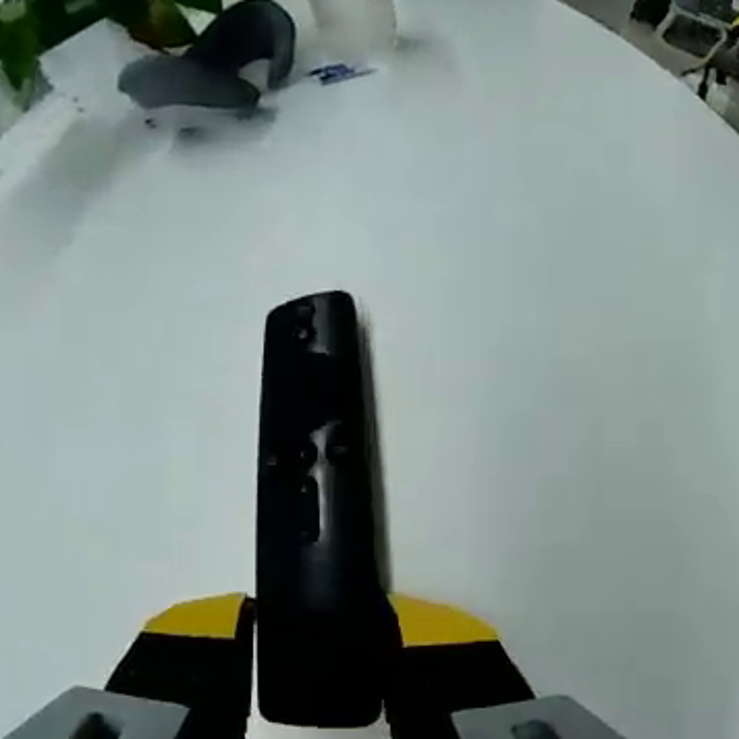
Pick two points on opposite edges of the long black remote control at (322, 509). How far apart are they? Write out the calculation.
Real size ≈ 3.8 cm
Opposite edges: (258, 509), (374, 509)
Size in the image = 374 - 258 = 116 px
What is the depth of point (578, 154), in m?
0.218
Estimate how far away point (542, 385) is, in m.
0.153
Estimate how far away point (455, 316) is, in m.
0.177
